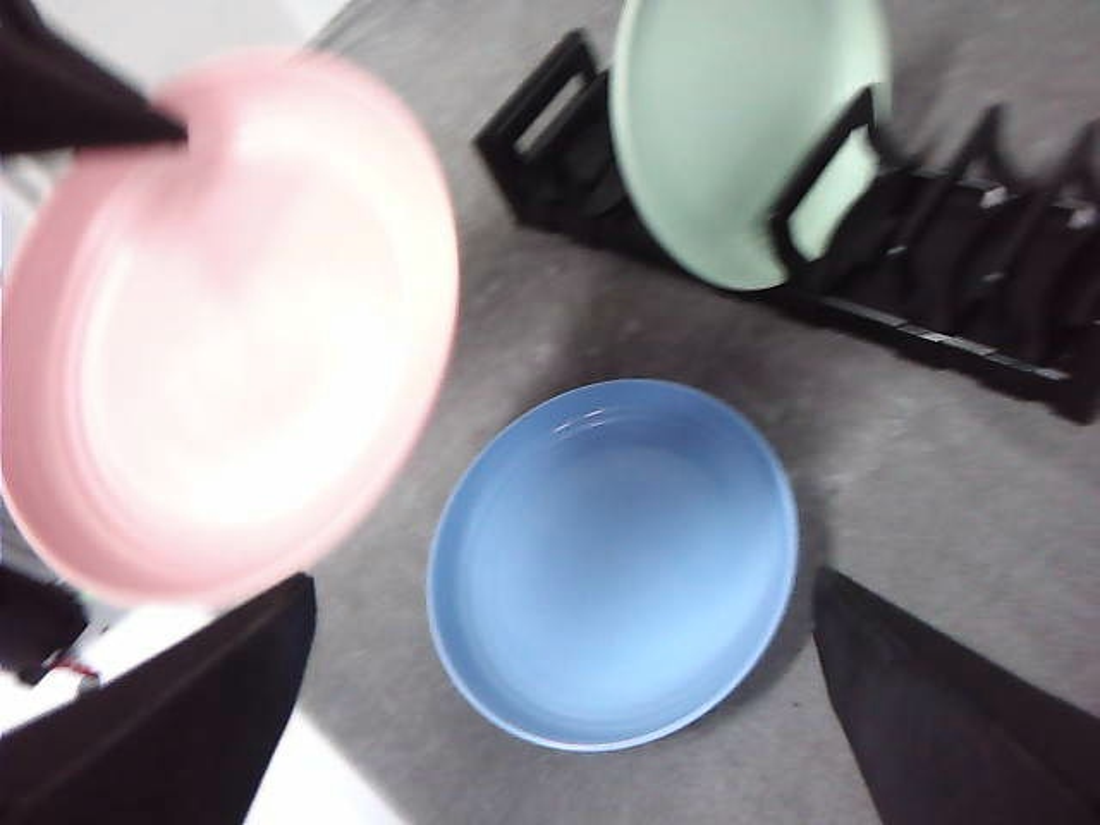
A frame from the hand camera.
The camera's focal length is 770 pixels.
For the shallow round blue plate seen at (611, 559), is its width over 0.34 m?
No
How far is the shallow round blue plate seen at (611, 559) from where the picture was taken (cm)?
I'd say 41.3 cm.
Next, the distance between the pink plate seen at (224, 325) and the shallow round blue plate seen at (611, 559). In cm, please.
Around 22.3 cm.
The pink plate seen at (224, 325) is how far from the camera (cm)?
Estimated at 29.8 cm.
